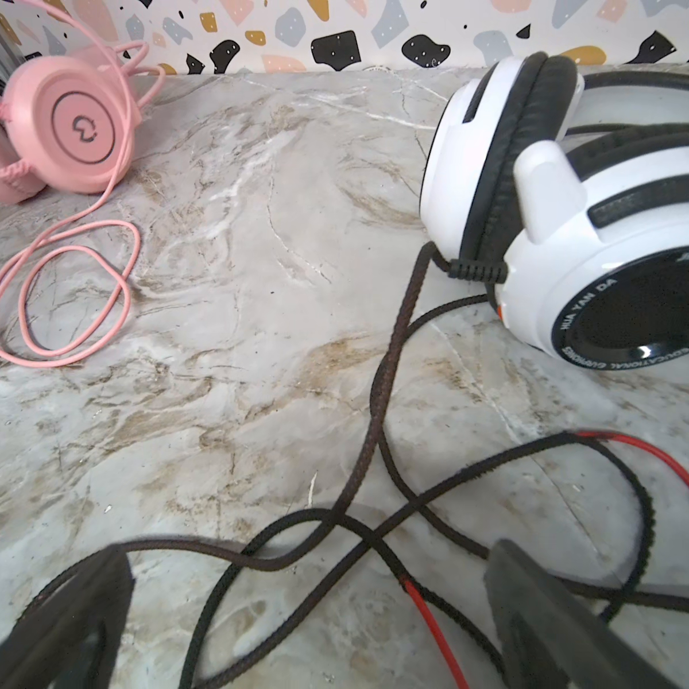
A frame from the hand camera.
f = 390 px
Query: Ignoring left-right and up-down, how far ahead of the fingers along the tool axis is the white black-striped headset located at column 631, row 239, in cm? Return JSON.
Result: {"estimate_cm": 7.1}
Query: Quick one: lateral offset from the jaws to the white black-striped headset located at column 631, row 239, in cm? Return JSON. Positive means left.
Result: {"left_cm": -11.3}
